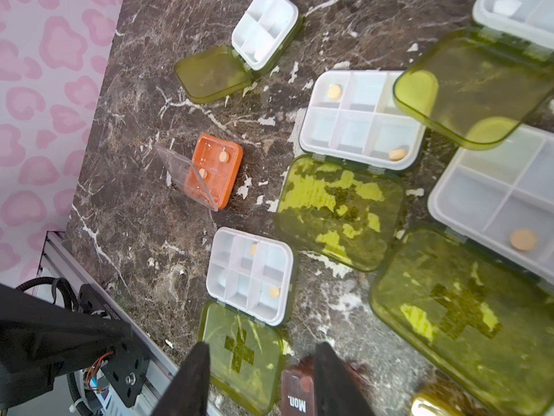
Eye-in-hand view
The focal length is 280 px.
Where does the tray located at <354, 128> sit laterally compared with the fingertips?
Around 72 millimeters right.

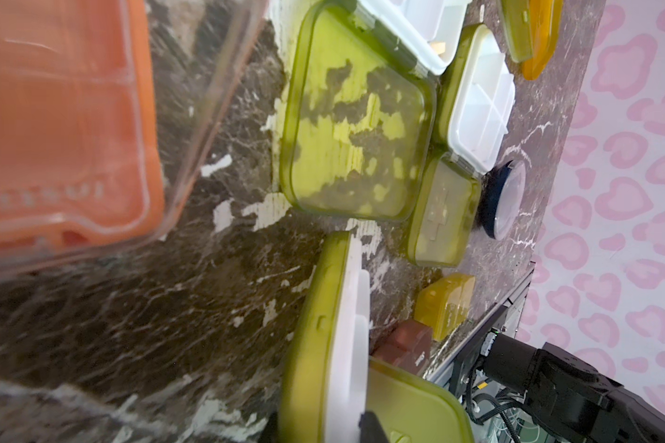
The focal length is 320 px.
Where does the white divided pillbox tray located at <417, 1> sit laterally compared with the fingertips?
Around 37 millimeters right.

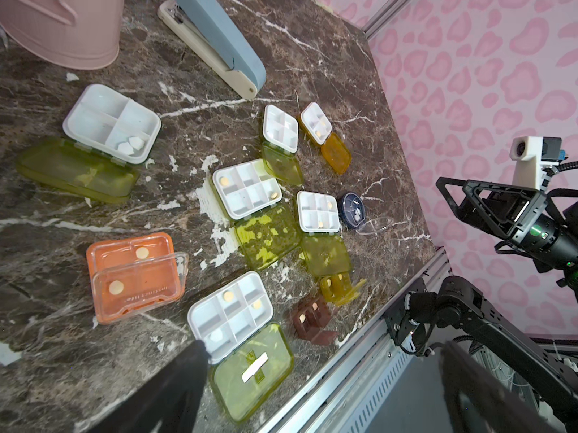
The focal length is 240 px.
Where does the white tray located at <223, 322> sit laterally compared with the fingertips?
Around 112 millimeters left.

